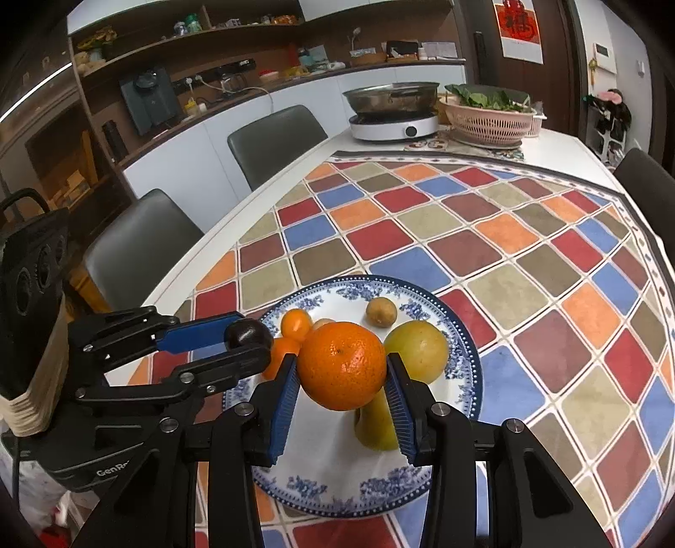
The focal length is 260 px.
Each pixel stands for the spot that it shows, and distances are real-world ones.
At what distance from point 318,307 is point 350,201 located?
219mm

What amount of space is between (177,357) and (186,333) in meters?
0.177

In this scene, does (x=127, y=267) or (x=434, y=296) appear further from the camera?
(x=127, y=267)

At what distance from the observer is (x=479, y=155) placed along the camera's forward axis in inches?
17.69

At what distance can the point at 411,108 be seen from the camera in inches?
19.30

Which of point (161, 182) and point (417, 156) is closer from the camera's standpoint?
point (417, 156)

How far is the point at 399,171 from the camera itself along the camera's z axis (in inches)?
17.63

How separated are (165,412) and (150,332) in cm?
6.9

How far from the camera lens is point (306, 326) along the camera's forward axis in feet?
0.738

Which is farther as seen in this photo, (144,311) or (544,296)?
(544,296)

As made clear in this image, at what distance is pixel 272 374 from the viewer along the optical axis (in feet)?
0.635

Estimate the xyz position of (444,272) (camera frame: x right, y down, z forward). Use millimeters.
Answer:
(109, -19, 259)

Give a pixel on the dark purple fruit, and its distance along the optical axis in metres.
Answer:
[248,333], 0.139 metres

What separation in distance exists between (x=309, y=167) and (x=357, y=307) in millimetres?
452

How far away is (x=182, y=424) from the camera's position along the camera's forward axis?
0.212 feet

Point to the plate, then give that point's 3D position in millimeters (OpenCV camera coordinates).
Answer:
[464,337], at (99, 38, 191)

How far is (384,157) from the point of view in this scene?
1.689 ft

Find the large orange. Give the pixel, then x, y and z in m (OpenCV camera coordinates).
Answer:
(343,365), at (0.001, 0.029, 0.100)

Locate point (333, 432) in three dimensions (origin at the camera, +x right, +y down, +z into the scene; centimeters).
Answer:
(-0.6, 10.7, 17.6)

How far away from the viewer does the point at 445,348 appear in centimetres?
16.5
